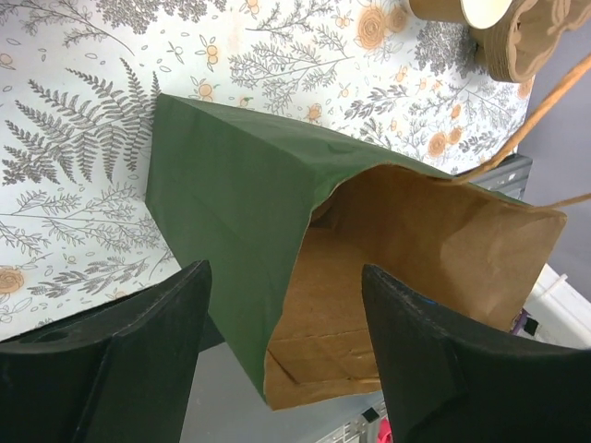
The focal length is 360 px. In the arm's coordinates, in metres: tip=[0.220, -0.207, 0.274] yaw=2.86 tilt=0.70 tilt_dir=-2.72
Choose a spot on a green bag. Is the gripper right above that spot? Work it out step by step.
Green bag: at (238, 179)
Going straight down, the gripper lands at: (271, 257)
Gap right in the picture: about 0.011 m (measured parallel to the ground, though from here the point appears left of the landing spot)
Gap up in the picture: about 0.018 m
Picture right, in the arm's axes = (cos(yaw), sin(yaw)) = (cos(2.86), sin(2.86)) = (-0.961, 0.278)
Picture up, in the arm's axes = (-sin(yaw), cos(yaw)) = (-0.278, -0.961)
Move = gap right * picture right + gap up * picture up = 0.011 * (-0.961, 0.278) + 0.018 * (-0.278, -0.961) = (-0.016, -0.014) m
New position = tip + move = (0.220, -0.207) + (-0.016, -0.014) = (0.204, -0.221) m
Length of the move = sqrt((-0.016)^2 + (-0.014)^2) = 0.021 m
Lined up (within 0.02 m)? 0.021 >= 0.02, so no
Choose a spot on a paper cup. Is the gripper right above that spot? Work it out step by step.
Paper cup: at (487, 16)
Going straight down, the gripper lands at: (271, 257)
Gap right in the picture: about 0.343 m
Gap up in the picture: about 0.117 m
Picture right, in the arm's axes = (cos(yaw), sin(yaw)) = (cos(2.86), sin(2.86)) = (-0.961, 0.278)
Picture up, in the arm's axes = (-sin(yaw), cos(yaw)) = (-0.278, -0.961)
Move = gap right * picture right + gap up * picture up = 0.343 * (-0.961, 0.278) + 0.117 * (-0.278, -0.961) = (-0.362, -0.017) m
New position = tip + move = (0.220, -0.207) + (-0.362, -0.017) = (-0.142, -0.224) m
Length of the move = sqrt((-0.362)^2 + (-0.017)^2) = 0.362 m
Lined up (within 0.02 m)? 0.362 >= 0.02, so no
